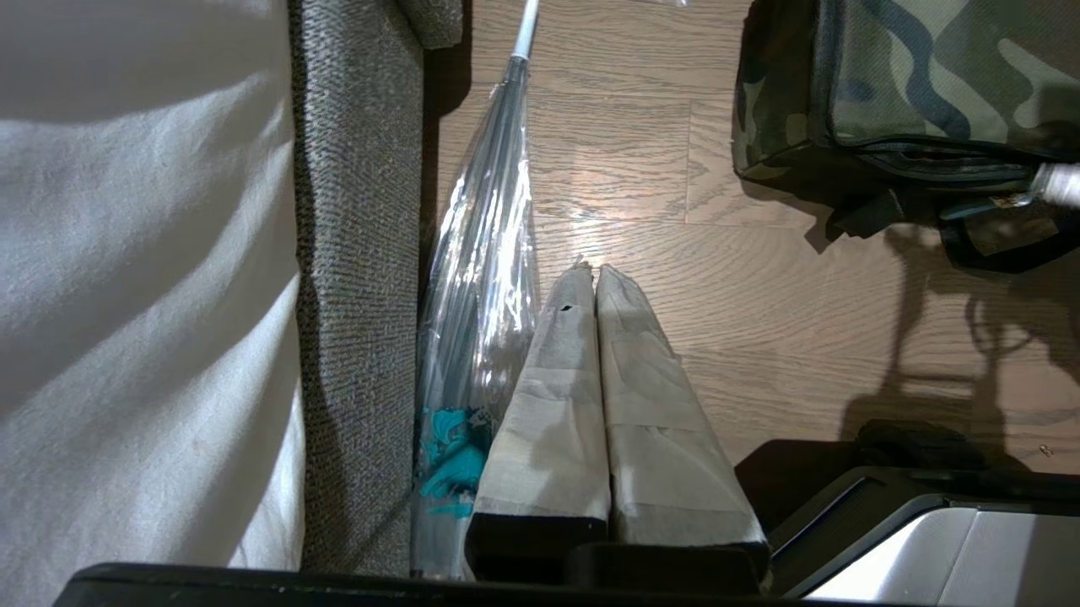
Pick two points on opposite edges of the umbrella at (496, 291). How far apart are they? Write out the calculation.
Real span: about 10.4 cm
Edges: (430, 277), (533, 299)
Span in the image = sqrt((533 - 430)^2 + (299 - 277)^2) = 105 px
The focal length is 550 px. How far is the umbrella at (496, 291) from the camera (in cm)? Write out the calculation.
Distance from the camera = focal length * real span / span in the image = 550 * 10.4 / 105 = 54.5 cm
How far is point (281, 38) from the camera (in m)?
0.24
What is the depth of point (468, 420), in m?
0.49
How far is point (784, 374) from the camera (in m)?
0.58
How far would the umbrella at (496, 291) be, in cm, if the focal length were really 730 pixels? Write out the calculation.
Distance from the camera = focal length * real span / span in the image = 730 * 10.4 / 105 = 72.3 cm
